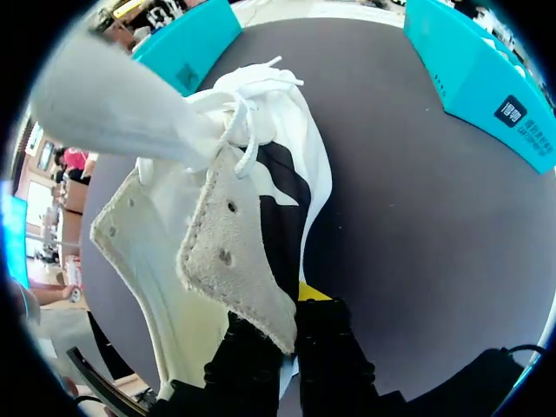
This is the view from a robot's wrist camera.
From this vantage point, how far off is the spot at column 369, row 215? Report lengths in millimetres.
approx. 159 mm
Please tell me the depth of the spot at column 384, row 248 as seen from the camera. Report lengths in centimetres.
approx. 15.1 cm
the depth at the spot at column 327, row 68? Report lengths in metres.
approx. 0.202 m
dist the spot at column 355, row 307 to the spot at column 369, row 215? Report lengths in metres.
approx. 0.087 m
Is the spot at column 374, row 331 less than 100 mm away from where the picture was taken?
no
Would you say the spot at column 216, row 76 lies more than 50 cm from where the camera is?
no
